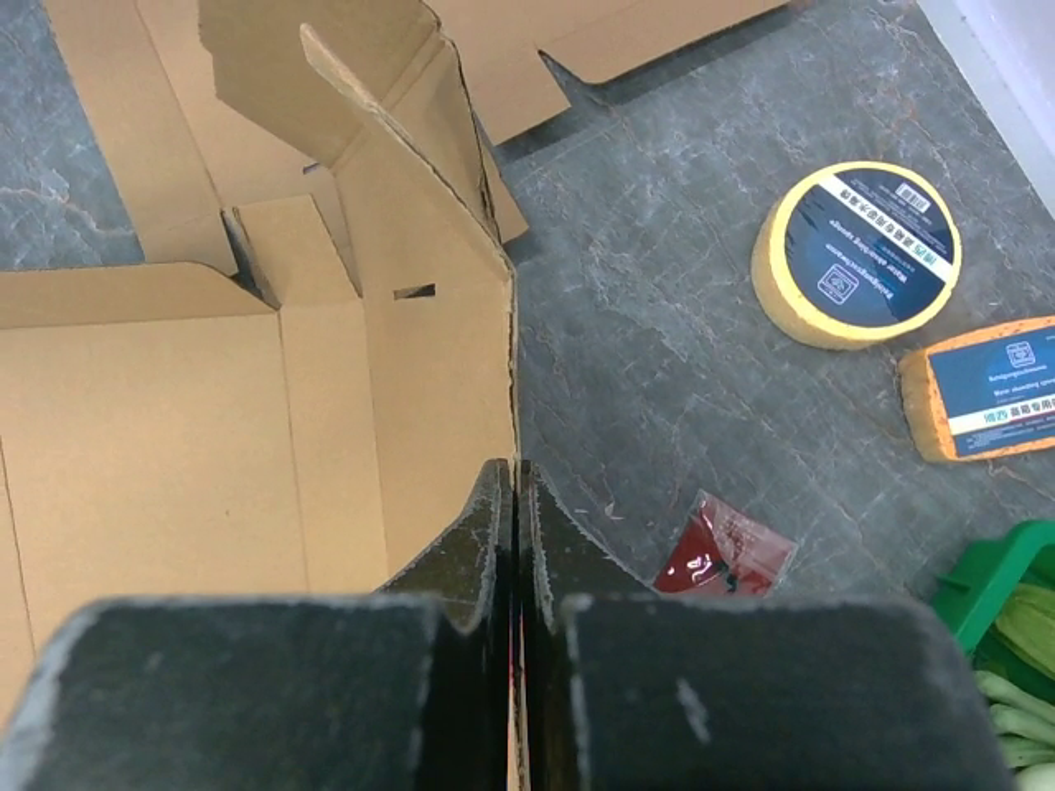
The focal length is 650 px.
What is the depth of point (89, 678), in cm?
3.1
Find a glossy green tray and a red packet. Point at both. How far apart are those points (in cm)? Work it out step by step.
Glossy green tray: at (973, 594), depth ≈ 33.0 cm
Red packet: at (727, 556), depth ≈ 38.3 cm
Offset across the image ≈ 11.2 cm
Depth offset = 38.3 - 33.0 = 5.3 cm
Distance = √(offset across the image² + depth offset²) = √(11.2² + 5.3²) = 12.4 cm
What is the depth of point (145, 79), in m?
0.449
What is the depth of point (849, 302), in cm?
36.3
